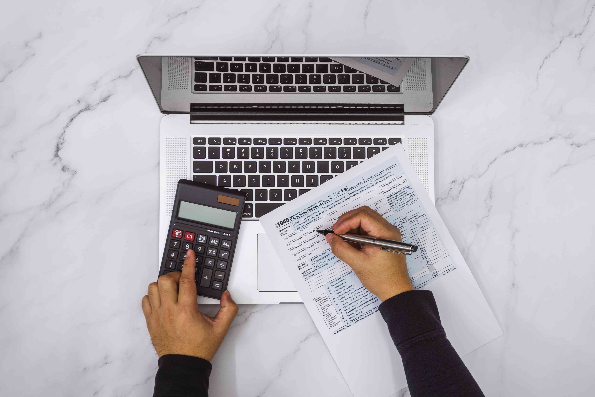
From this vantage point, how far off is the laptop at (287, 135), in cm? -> about 58 cm
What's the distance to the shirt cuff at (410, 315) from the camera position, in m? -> about 0.52 m
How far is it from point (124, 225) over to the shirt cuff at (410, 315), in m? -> about 0.39 m
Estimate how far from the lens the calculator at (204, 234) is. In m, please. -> about 0.56 m
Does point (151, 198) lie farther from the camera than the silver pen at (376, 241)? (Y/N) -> Y
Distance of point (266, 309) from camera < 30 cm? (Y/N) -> N
